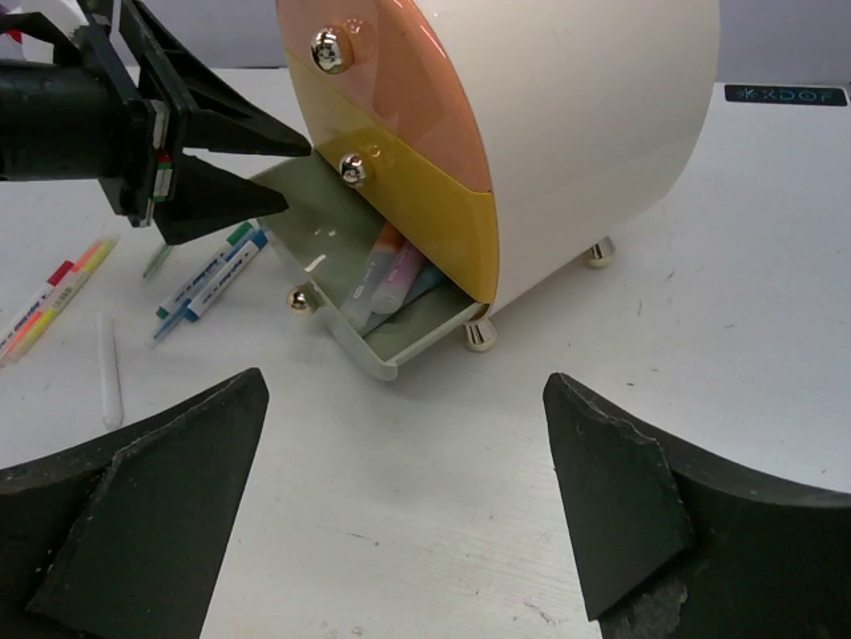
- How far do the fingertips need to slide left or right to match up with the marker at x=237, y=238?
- left by 17.5 cm
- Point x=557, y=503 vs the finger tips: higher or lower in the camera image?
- lower
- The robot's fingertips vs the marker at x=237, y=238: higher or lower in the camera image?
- lower
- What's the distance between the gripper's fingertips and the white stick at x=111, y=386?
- approximately 36.9 cm
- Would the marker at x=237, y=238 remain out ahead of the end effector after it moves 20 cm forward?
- yes
